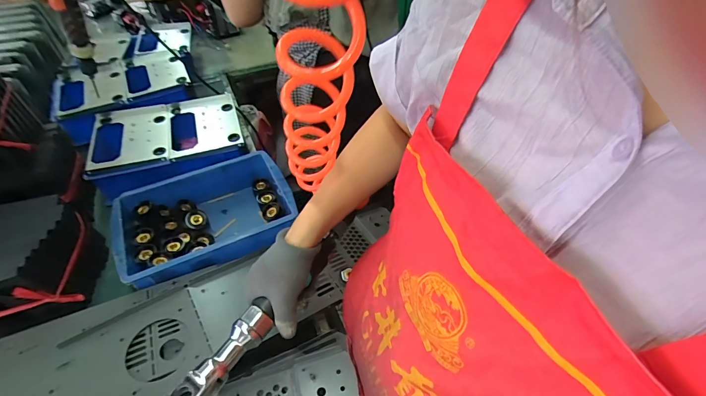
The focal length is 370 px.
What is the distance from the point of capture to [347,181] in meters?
0.452

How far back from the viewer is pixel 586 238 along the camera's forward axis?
0.667 ft

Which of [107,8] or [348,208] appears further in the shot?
[107,8]

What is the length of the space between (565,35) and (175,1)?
155.4 cm

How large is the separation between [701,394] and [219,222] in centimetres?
70.9

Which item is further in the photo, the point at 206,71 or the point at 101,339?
the point at 206,71

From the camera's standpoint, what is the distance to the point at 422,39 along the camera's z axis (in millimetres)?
302

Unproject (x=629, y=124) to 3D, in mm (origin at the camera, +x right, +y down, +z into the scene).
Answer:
(136, -36, 180)

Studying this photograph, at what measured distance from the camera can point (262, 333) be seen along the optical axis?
42.4cm

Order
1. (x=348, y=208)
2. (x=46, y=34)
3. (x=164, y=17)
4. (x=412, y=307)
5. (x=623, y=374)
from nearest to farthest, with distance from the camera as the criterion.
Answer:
(x=623, y=374)
(x=412, y=307)
(x=348, y=208)
(x=46, y=34)
(x=164, y=17)

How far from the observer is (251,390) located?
17.75 inches

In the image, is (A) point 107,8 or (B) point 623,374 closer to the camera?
(B) point 623,374

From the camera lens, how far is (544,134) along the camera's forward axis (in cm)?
21.6

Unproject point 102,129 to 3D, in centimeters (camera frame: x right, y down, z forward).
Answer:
(-56.7, -15.5, 83.0)

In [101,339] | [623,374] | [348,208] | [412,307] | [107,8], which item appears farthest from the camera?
[107,8]

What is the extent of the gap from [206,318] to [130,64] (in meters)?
0.863

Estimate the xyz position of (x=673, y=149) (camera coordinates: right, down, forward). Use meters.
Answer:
(0.144, -0.022, 0.165)

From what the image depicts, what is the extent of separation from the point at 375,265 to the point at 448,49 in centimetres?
22.0

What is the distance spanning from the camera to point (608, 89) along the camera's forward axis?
0.190 m

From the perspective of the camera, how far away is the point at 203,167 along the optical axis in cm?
73.6

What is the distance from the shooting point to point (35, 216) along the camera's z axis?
564 millimetres

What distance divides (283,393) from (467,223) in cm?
34.4

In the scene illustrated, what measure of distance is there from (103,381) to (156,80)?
2.418 feet
